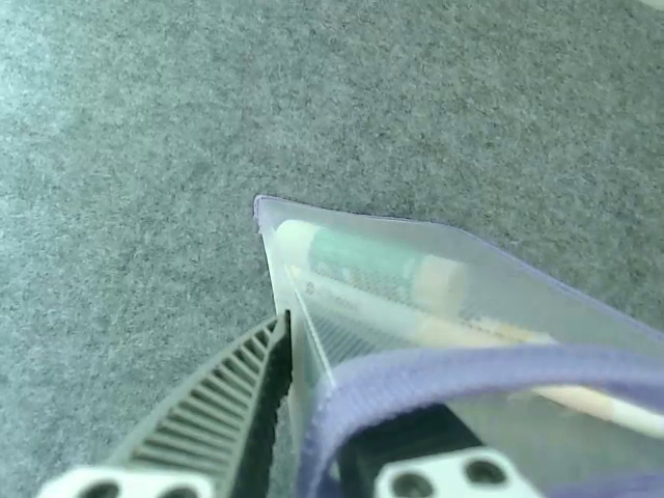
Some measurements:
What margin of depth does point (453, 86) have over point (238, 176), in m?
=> How much farther point (453, 86) is than point (238, 176) from the camera: 0.053 m.
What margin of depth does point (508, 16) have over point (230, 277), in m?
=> How much farther point (508, 16) is than point (230, 277) from the camera: 0.096 m.
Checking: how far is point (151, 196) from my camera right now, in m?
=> Point (151, 196) has a depth from the camera of 0.268 m.
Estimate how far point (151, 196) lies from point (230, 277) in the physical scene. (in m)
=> The distance of point (230, 277) from point (151, 196) is about 0.065 m.
